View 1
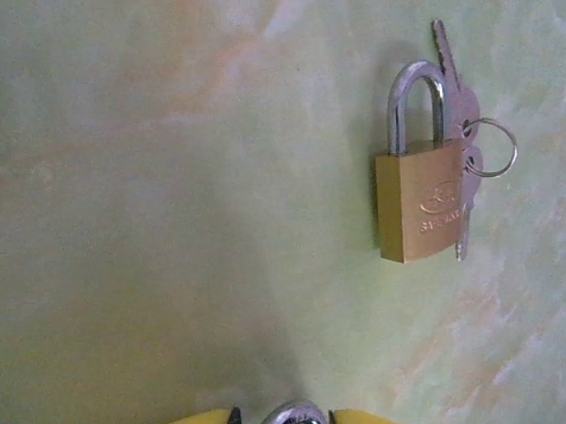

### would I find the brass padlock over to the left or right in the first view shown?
right

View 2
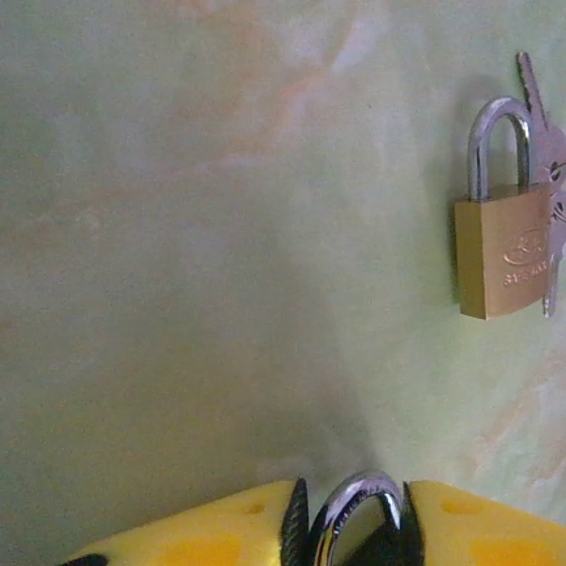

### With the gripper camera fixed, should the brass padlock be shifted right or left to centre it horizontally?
left

